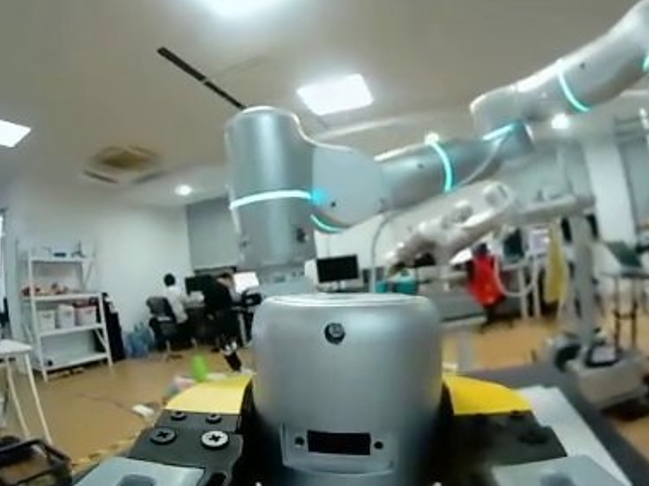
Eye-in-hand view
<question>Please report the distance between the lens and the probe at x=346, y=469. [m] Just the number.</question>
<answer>0.07</answer>
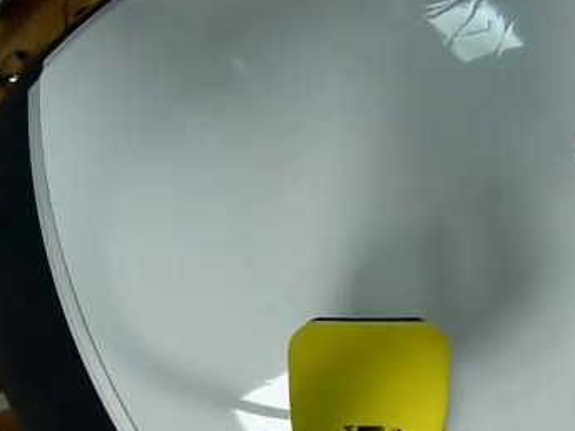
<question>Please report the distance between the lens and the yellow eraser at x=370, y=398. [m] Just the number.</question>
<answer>0.08</answer>
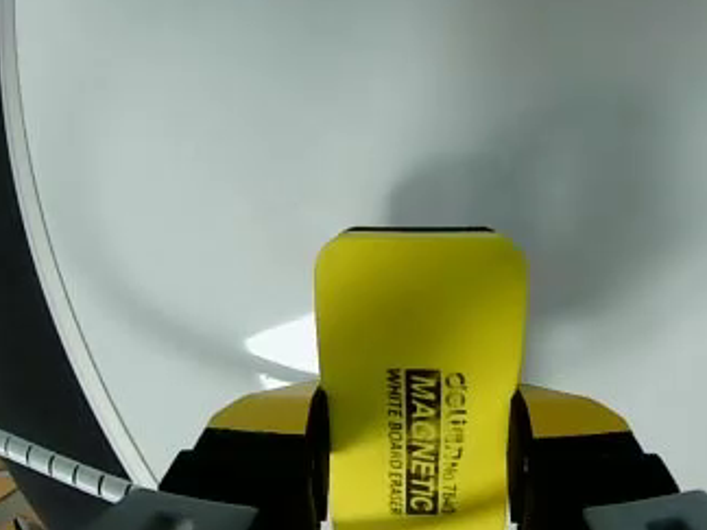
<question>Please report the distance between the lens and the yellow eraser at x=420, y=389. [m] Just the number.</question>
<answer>0.10</answer>
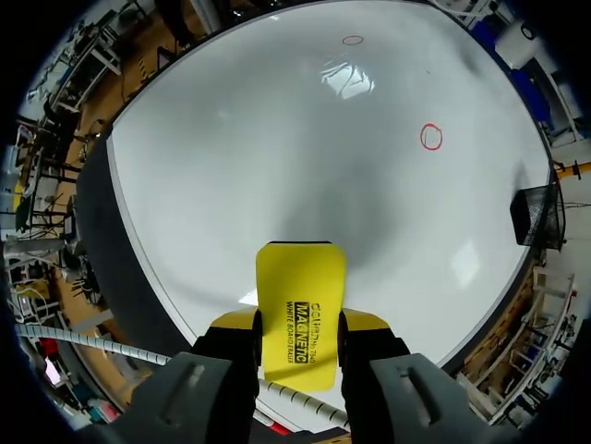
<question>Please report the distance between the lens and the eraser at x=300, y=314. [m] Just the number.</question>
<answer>0.09</answer>
